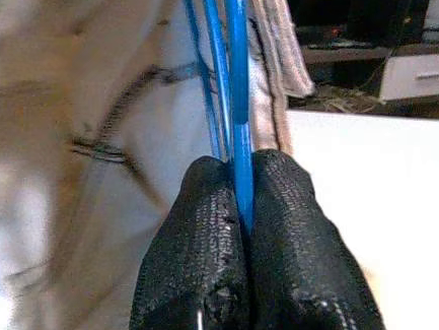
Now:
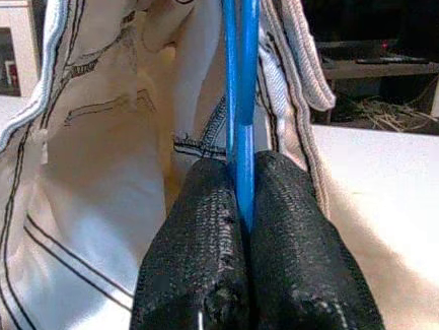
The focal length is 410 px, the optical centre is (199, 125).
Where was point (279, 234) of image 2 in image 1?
on the gripper
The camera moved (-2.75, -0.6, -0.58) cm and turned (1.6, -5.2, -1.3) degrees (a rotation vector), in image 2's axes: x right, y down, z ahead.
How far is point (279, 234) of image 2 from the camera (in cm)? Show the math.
Same point in image 1: it moves with the camera, so can't triangulate
Depth ≈ 6.6 cm
